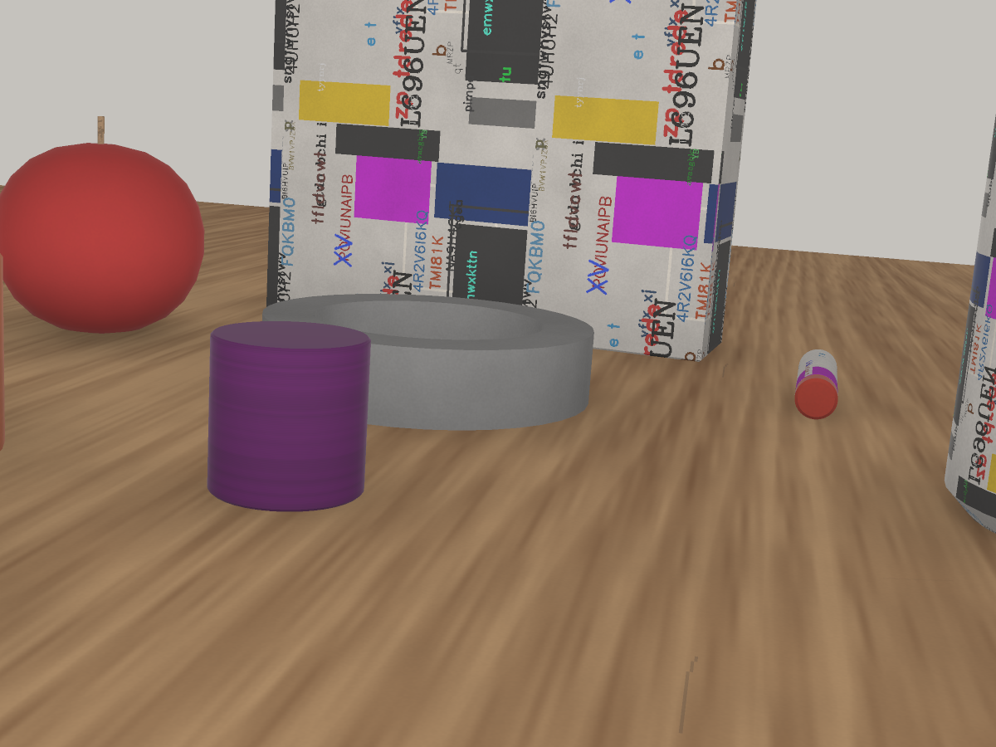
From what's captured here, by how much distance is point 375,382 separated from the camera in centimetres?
36.8

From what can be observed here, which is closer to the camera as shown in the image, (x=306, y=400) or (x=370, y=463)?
(x=306, y=400)

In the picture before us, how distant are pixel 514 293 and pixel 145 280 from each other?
0.151 meters

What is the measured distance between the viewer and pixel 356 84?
53.4cm

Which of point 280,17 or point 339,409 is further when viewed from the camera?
point 280,17

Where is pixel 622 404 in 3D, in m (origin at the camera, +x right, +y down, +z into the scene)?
(0.041, 0.010, 0.420)

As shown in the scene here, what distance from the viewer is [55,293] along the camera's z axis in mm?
450

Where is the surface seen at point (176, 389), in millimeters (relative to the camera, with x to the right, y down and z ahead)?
(-101, 5, 398)

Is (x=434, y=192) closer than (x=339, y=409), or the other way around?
(x=339, y=409)

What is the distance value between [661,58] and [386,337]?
186 millimetres

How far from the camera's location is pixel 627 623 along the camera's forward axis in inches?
9.25

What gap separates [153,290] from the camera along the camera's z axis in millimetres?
460

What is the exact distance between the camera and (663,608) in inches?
9.58

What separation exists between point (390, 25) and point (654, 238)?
5.59 inches

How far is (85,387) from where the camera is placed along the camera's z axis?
1.291 ft

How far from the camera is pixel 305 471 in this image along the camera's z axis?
0.285 m

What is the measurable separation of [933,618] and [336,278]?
0.353m
